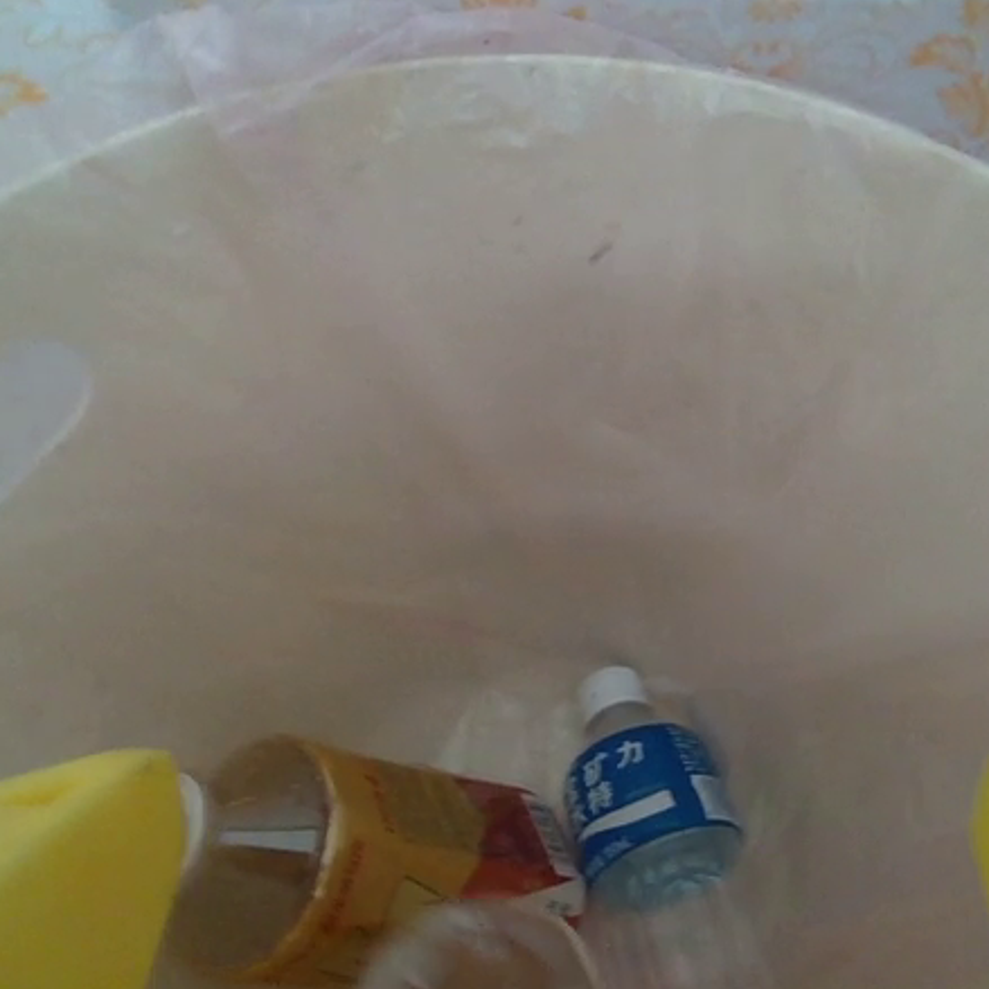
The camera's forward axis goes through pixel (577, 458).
If the gripper's fingertips are the origin and the axes are the camera's (x right, y down, z forward), what are the blue label's coordinates in cm? -> (2.6, 8.8, 24.2)
Measured from the gripper fingertips, where does the bottle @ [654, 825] sit? Use cm and the camera axes x right, y down, z forward, and give x, y, z. -> (2.8, 10.0, 23.1)
